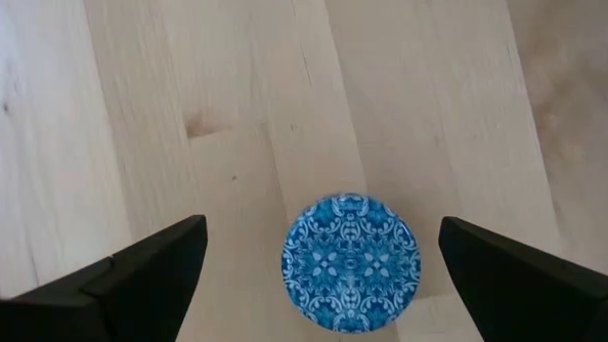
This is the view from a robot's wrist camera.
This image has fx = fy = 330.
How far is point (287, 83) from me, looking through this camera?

It's roughly 18.7 cm from the lens.

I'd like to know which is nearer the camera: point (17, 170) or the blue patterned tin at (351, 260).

The blue patterned tin at (351, 260) is the nearer one.

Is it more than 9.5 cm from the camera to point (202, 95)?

Yes

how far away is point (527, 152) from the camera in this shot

It's roughly 17.7 cm from the lens.

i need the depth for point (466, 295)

9.3 cm from the camera.

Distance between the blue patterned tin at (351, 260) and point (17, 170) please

I'd say 20.9 cm.

